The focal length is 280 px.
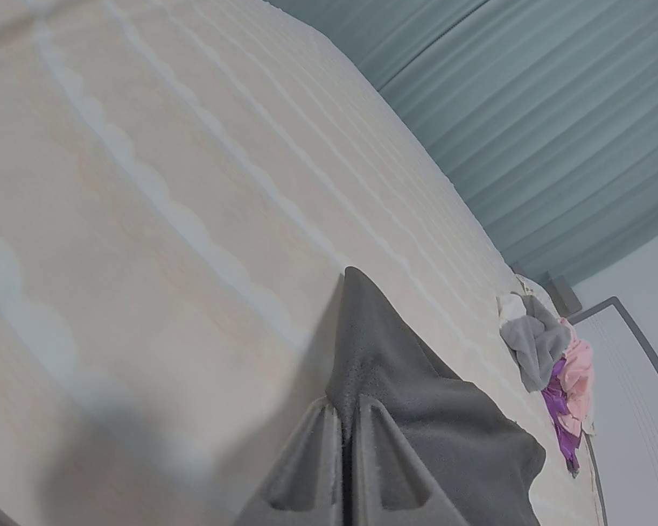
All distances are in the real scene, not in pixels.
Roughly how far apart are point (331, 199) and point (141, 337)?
18.5cm

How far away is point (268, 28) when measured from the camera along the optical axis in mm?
430

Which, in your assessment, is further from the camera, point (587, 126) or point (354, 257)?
point (587, 126)

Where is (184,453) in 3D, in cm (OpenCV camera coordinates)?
(-4.9, 6.4, 7.7)

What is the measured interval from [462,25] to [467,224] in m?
1.095

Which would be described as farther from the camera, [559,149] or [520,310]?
[559,149]

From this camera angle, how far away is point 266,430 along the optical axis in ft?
0.336

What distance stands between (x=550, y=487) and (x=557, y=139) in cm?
154.9

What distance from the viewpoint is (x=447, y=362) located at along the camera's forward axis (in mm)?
240

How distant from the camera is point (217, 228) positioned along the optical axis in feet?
0.455

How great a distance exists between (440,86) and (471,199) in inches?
25.28

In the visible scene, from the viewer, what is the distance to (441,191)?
0.746 meters

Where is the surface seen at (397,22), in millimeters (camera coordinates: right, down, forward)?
(327, -1226, 1116)

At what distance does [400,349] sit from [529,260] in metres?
1.781

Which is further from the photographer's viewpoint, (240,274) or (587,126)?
(587,126)

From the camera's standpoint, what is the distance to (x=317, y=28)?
1.249m

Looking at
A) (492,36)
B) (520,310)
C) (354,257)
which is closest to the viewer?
(354,257)

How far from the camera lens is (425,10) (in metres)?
1.037

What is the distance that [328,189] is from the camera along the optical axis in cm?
24.7

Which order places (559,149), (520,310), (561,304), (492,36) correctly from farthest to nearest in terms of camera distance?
1. (561,304)
2. (559,149)
3. (492,36)
4. (520,310)

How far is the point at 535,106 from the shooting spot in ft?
3.531

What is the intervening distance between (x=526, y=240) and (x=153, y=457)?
72.44 inches

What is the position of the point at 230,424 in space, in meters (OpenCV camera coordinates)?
(-0.038, 0.061, 0.094)
